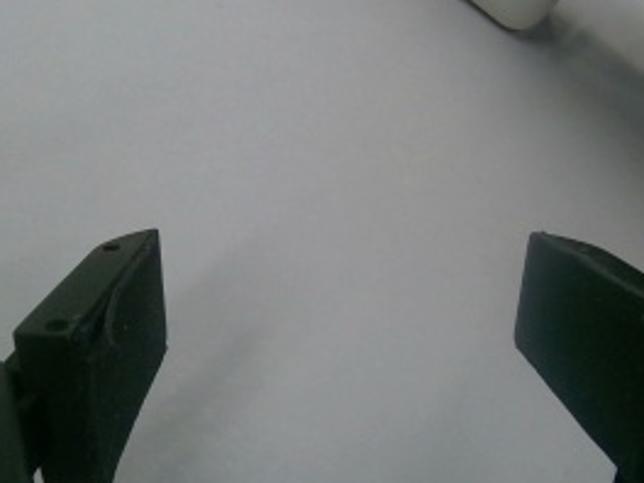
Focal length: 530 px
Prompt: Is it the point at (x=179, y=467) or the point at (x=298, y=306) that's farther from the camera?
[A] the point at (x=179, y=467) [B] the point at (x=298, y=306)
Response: B

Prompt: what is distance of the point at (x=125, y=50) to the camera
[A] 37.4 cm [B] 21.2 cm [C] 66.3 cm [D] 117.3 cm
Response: B

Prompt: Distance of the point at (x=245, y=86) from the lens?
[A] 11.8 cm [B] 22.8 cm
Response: B

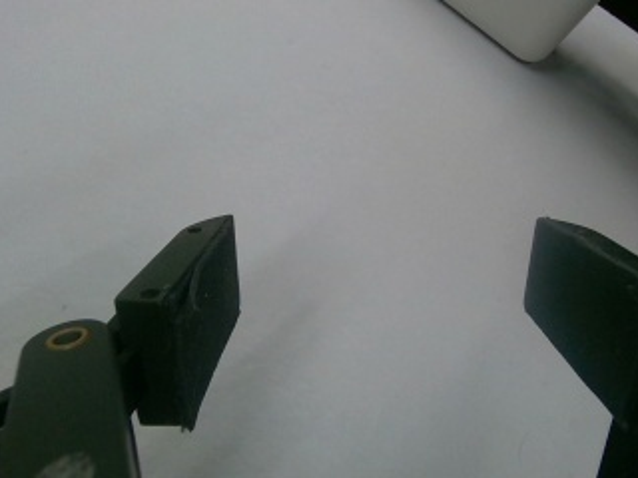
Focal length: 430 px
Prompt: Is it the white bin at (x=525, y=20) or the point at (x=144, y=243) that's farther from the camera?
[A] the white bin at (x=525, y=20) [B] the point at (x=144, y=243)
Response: A

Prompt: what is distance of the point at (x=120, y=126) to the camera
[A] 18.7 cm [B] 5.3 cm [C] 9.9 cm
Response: A

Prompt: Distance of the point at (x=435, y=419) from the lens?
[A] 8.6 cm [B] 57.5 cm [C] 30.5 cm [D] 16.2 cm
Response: D

